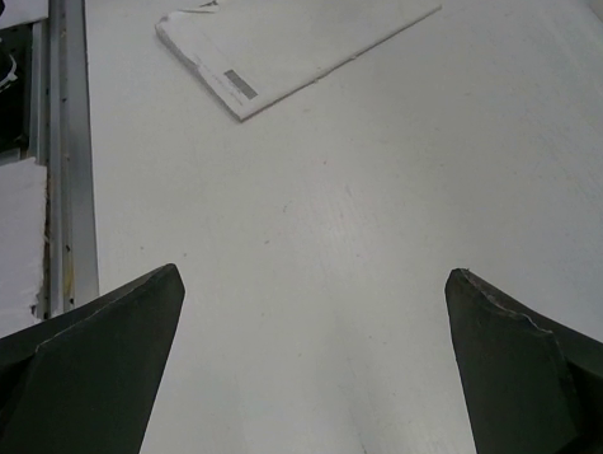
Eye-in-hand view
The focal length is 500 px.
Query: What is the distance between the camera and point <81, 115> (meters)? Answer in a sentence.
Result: Point <81, 115> appears at a camera distance of 0.521m.
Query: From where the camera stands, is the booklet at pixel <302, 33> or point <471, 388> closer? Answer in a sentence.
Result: When the booklet at pixel <302, 33> and point <471, 388> are compared by distance to the camera, the closer is point <471, 388>.
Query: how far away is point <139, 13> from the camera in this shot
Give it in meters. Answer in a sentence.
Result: Relative to the camera, point <139, 13> sits at a depth of 0.595m.
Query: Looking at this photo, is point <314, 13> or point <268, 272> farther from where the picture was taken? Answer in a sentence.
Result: Between point <314, 13> and point <268, 272>, the object deeper in the scene is point <314, 13>.
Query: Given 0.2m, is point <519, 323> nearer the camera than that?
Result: Yep
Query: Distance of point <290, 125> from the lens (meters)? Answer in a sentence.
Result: The depth at point <290, 125> is 0.461m.
